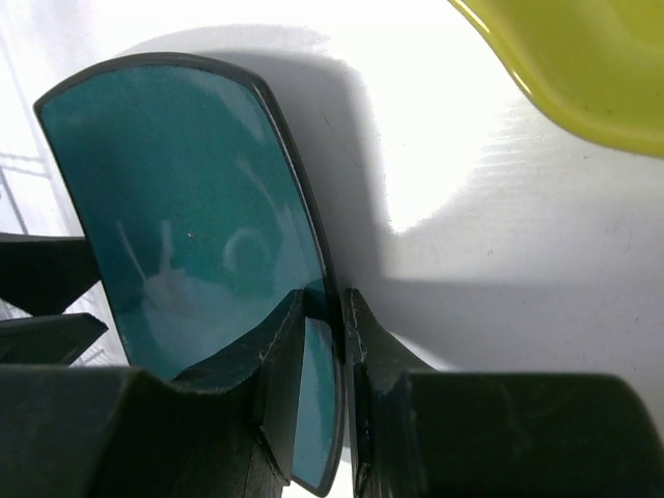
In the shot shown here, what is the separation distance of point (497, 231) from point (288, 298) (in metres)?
0.066

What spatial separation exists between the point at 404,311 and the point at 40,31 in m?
0.233

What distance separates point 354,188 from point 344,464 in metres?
0.133

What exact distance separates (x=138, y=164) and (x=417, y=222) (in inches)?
4.58

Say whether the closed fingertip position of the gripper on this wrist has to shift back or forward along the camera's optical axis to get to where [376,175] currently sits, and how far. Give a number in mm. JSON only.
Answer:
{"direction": "back", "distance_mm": 31}

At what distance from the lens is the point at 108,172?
0.179 metres

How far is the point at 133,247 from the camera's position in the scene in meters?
0.198

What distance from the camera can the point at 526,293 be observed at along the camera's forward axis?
10.3 cm

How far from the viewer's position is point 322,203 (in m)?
0.135

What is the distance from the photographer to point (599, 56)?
0.227 ft

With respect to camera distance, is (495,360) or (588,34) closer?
(588,34)

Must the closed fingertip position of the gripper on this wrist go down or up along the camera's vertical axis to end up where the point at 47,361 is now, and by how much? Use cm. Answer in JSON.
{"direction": "down", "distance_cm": 3.2}

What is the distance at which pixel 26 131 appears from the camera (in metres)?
0.276

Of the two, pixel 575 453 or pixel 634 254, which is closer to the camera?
pixel 575 453

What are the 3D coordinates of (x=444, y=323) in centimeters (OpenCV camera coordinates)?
(3.1, 2.3, 12.3)

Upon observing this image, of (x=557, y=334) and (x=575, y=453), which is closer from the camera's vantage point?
(x=575, y=453)

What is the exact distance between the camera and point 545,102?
0.209ft

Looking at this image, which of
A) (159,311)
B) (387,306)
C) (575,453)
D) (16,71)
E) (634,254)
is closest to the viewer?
(575,453)

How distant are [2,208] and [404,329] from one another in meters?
0.433

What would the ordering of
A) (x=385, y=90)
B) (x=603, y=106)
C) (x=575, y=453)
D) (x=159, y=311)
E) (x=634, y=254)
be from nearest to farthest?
(x=575, y=453), (x=603, y=106), (x=634, y=254), (x=385, y=90), (x=159, y=311)

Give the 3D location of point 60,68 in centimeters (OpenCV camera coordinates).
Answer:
(-14.7, -9.4, 21.2)

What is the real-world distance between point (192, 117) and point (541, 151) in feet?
0.347

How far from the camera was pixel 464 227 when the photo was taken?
4.22 inches

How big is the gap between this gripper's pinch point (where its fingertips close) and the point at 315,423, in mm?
49

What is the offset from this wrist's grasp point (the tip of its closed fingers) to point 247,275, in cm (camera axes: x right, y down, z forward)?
(-3.0, -0.8, 0.5)

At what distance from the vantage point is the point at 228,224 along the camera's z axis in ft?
0.484

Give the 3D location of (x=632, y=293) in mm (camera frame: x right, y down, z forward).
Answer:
(64, 10, 89)
